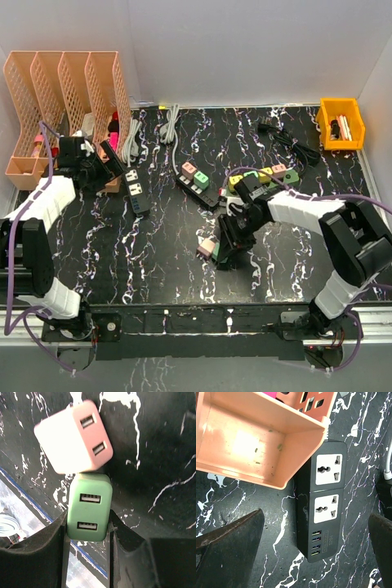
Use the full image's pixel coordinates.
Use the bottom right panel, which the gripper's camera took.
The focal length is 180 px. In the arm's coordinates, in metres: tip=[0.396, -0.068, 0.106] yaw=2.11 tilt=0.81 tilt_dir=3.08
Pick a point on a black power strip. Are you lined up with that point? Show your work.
Black power strip: at (321, 494)
Spot straight below the gripper: (279, 491)
Error right in the image ≈ 0.036 m
Error up in the image ≈ 0.002 m
Image right, in the arm's axes = (cos(yaw), sin(yaw)) = (cos(2.11), sin(2.11)) = (-0.513, 0.858)
Image up, in the arm's axes = (-sin(yaw), cos(yaw)) = (-0.858, -0.513)
Move = error right · image right + error up · image up = 0.036 · (-0.513, 0.858) + 0.002 · (-0.858, -0.513) = (-0.020, 0.030) m
Goal = tip + move = (0.396, -0.068) + (-0.020, 0.030) = (0.376, -0.038) m
Length of the move = √((-0.020)² + 0.030²) = 0.036 m
Lined up (within 0.02 m)? 0.036 ≥ 0.02, so no
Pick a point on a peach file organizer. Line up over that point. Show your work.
Peach file organizer: at (249, 445)
Spot straight below the gripper: (279, 491)
Error right in the image ≈ -0.032 m
Error up in the image ≈ 0.056 m
Image right, in the arm's axes = (cos(yaw), sin(yaw)) = (cos(2.11), sin(2.11)) = (-0.513, 0.858)
Image up, in the arm's axes = (-sin(yaw), cos(yaw)) = (-0.858, -0.513)
Move = error right · image right + error up · image up = -0.032 · (-0.513, 0.858) + 0.056 · (-0.858, -0.513) = (-0.032, -0.056) m
Goal = tip + move = (0.396, -0.068) + (-0.032, -0.056) = (0.364, -0.124) m
Length of the move = √((-0.032)² + (-0.056)²) = 0.064 m
Lined up before the move (within 0.02 m)? 0.064 ≥ 0.02, so no
